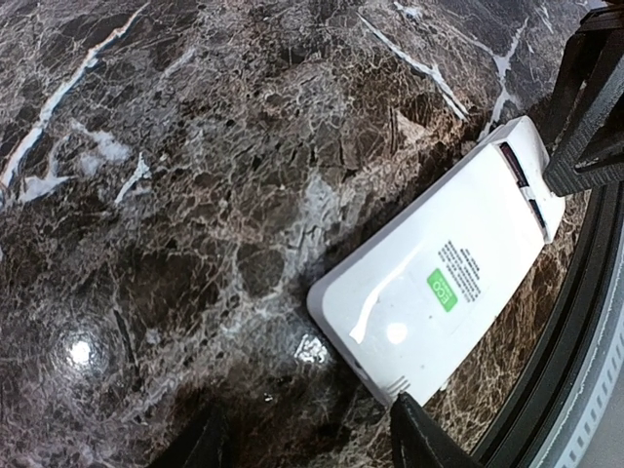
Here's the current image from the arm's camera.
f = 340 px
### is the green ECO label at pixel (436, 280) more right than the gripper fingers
Yes.

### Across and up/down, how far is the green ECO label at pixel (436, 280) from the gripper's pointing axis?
Right 4.1 cm, then up 3.1 cm.

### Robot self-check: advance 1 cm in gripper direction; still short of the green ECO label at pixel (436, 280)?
Yes.

